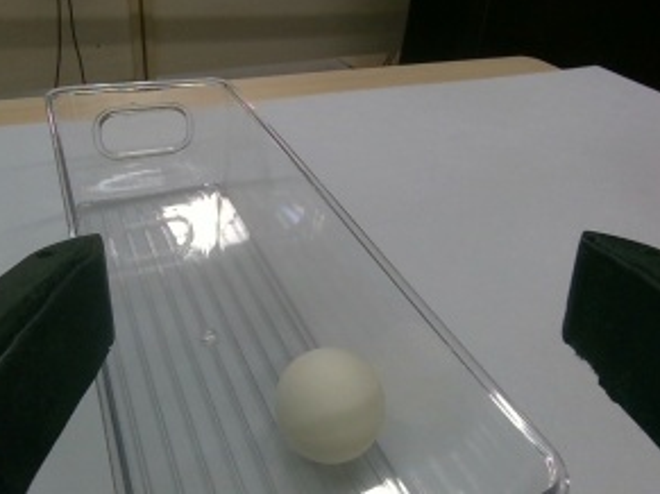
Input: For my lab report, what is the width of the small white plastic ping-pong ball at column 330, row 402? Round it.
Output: 4 centimeters.
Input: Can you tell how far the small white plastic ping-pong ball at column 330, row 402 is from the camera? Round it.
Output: 17 centimeters.
